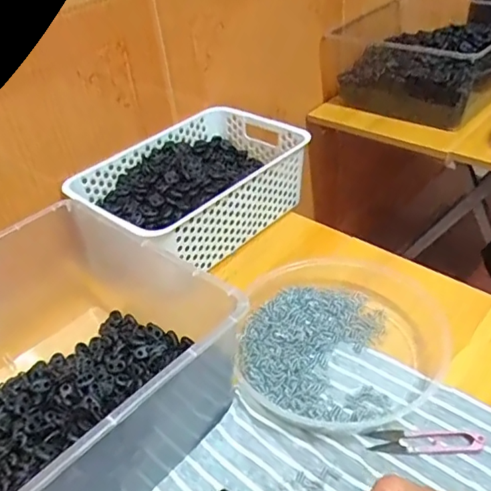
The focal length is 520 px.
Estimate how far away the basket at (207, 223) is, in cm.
75.3
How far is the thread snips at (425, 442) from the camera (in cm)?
47.9
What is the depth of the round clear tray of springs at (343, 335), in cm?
56.8
